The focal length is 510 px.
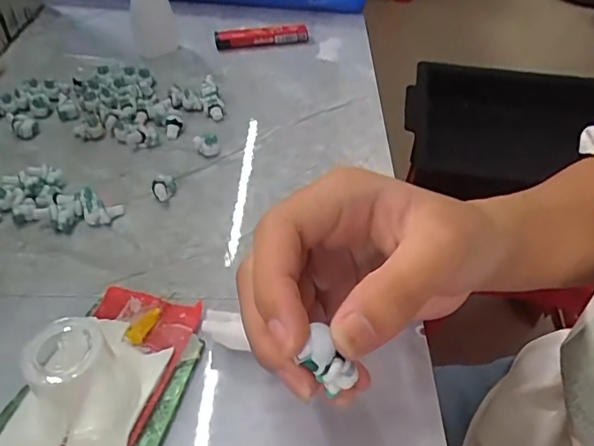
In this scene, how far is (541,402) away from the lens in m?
0.314

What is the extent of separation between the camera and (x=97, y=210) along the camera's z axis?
0.268m

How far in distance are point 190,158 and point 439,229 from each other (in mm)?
189

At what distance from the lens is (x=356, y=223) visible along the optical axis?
18.7 cm

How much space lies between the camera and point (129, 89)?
1.163 ft

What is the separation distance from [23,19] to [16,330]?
0.325 meters

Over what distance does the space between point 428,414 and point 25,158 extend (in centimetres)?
27.2

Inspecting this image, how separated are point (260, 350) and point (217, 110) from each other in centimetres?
21.9

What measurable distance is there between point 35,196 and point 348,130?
19.8 centimetres

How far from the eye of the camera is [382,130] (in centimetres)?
34.3

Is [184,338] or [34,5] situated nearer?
[184,338]

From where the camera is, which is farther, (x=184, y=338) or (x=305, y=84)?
(x=305, y=84)

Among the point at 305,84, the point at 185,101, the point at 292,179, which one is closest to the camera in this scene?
the point at 292,179

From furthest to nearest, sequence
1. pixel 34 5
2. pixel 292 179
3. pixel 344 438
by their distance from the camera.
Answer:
pixel 34 5, pixel 292 179, pixel 344 438

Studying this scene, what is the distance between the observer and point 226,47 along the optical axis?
43.0 centimetres

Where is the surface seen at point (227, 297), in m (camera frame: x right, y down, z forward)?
(-0.033, 0.035, 0.242)

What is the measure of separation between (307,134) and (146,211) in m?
0.120

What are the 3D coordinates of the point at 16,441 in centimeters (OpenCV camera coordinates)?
(-10.4, 8.1, 18.7)

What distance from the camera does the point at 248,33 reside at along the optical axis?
42.3 cm

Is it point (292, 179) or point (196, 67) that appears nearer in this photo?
point (292, 179)

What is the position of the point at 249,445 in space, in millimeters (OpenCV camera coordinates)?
(-18, 85, 193)

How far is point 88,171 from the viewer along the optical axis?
307 mm

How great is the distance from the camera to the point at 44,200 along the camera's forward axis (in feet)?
0.901
